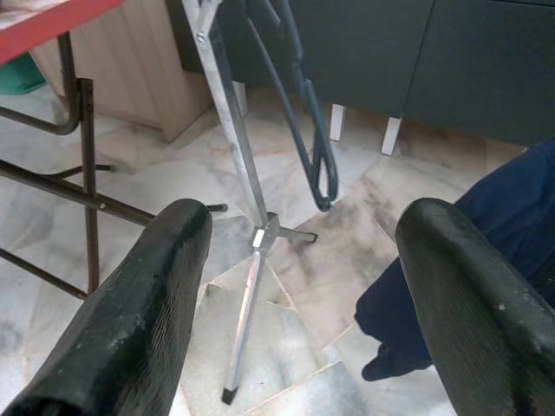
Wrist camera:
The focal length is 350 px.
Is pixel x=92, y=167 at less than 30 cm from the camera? Nope.
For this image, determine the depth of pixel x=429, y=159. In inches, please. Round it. The camera is 48 in from pixel x=429, y=159.
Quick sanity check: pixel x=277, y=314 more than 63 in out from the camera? Nope.
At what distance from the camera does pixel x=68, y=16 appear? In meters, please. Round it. Looks like 0.29 m.
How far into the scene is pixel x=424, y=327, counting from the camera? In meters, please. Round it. 0.09 m.
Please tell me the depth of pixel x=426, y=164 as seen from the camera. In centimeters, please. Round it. Depth: 119 cm.
